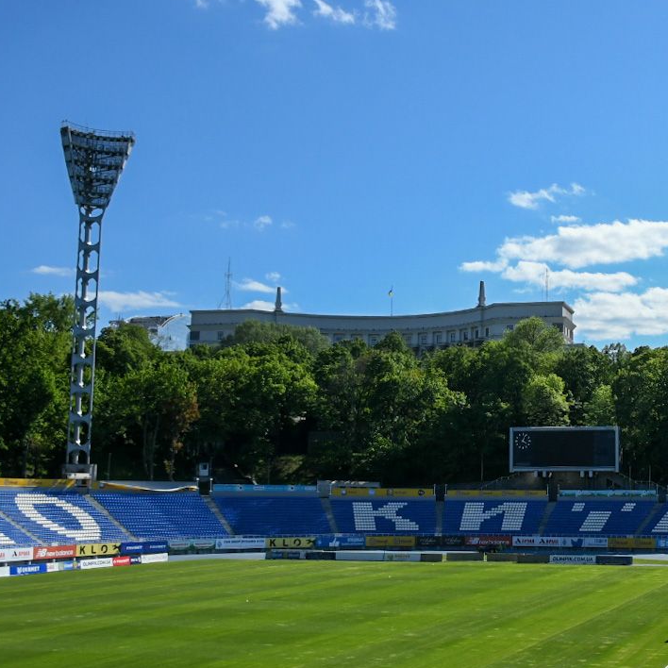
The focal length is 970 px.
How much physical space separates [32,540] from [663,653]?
1808 inches

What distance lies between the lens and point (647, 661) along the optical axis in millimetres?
29173

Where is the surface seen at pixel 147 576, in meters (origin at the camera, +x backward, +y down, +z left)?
(-56.05, 14.17, 10.87)

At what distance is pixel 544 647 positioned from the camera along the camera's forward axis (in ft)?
104

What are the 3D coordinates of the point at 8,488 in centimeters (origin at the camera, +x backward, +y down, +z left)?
(-7265, 1165, 2453)

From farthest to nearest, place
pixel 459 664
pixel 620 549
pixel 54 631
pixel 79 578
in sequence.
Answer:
pixel 620 549 > pixel 79 578 > pixel 54 631 > pixel 459 664

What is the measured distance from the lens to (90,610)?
40597mm

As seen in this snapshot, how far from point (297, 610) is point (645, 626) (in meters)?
14.1

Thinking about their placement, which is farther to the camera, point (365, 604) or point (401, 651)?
point (365, 604)

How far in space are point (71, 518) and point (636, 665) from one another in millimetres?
51330

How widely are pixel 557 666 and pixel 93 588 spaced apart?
94.6 ft

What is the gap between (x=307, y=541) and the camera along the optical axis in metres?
78.5

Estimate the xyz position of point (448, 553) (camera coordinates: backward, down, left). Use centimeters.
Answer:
(-7235, 1645, -859)

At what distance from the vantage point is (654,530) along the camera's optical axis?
258ft

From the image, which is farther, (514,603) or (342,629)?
(514,603)

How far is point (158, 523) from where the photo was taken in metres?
77.7

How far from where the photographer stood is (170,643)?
32248 mm

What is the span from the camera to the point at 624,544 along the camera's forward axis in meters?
76.1

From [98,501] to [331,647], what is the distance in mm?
48998

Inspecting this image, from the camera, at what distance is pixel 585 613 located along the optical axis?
40.1 metres

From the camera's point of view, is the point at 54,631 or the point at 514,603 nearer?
the point at 54,631

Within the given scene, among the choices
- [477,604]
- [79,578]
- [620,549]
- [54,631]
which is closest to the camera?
[54,631]

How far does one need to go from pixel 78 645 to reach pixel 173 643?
122 inches
